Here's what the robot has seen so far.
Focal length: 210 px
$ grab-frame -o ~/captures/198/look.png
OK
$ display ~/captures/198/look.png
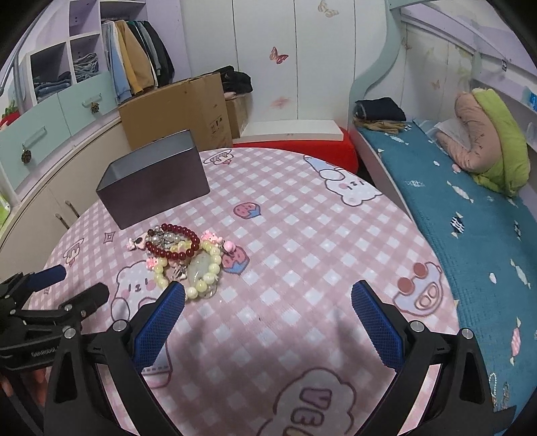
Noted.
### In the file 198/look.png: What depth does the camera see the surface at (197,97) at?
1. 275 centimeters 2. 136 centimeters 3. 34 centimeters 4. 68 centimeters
4.

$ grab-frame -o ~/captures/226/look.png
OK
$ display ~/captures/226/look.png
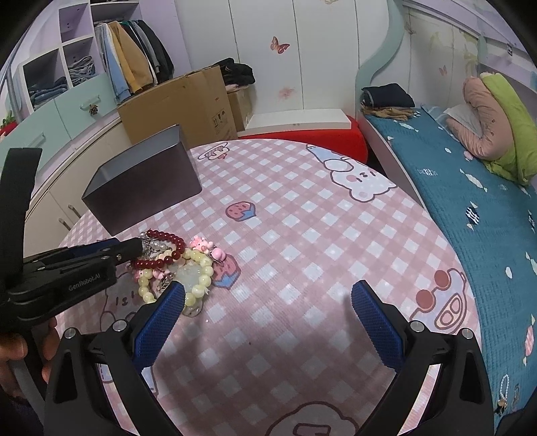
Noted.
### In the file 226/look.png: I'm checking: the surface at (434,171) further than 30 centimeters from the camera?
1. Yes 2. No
1.

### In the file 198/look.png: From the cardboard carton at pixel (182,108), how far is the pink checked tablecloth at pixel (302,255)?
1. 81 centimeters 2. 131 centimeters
1.

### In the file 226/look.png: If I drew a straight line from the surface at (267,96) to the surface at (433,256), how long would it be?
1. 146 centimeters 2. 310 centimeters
1.

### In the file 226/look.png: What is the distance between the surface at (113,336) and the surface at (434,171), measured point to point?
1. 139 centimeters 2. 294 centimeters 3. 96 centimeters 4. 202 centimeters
3.

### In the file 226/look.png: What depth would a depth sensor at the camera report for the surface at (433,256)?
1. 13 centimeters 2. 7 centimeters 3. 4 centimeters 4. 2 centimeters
1.

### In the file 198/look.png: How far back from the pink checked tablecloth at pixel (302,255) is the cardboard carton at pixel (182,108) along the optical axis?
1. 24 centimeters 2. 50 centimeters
2.

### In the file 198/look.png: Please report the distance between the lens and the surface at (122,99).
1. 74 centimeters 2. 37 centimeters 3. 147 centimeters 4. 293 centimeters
1.

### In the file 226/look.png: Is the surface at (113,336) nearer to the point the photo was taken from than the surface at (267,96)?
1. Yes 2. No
1.

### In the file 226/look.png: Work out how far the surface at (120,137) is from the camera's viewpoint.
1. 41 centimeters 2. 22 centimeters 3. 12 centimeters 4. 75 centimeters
4.

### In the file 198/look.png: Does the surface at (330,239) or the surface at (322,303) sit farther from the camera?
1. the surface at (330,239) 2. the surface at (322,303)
1.

